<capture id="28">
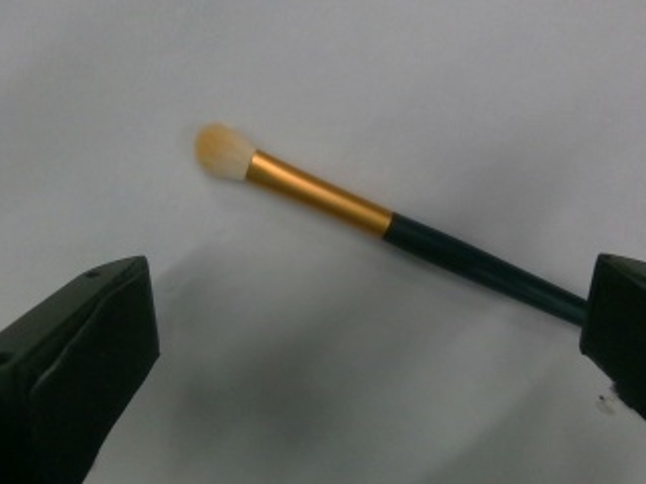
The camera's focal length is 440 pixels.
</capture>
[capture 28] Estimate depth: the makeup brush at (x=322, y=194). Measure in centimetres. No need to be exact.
10 cm.

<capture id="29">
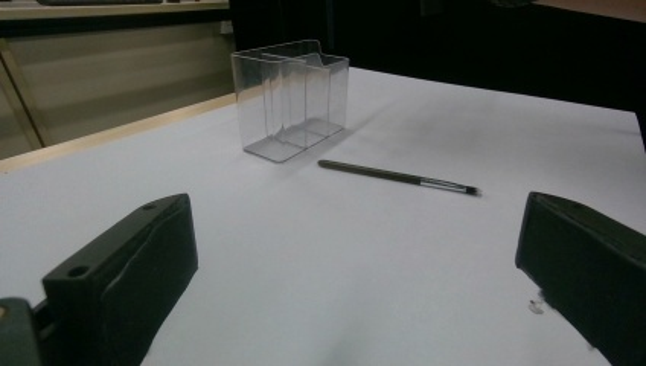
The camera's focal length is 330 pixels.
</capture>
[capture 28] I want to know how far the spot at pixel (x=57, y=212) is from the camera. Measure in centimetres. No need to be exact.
11 cm.

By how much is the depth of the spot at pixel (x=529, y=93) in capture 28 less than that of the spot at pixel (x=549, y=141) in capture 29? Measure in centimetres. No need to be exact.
28 cm.

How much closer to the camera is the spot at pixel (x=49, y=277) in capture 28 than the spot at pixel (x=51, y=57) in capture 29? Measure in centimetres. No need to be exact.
105 cm.

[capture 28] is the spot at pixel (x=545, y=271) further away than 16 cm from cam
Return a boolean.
False

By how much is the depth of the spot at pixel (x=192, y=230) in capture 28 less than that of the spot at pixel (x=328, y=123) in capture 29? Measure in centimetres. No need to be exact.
27 cm.

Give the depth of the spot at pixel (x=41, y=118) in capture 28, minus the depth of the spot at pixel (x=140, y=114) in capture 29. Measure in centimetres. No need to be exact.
-135 cm.

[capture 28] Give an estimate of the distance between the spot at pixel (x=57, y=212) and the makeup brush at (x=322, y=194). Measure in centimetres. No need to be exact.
6 cm.

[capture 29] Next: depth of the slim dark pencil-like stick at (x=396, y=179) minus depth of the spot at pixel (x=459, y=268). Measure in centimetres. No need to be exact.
9 cm.

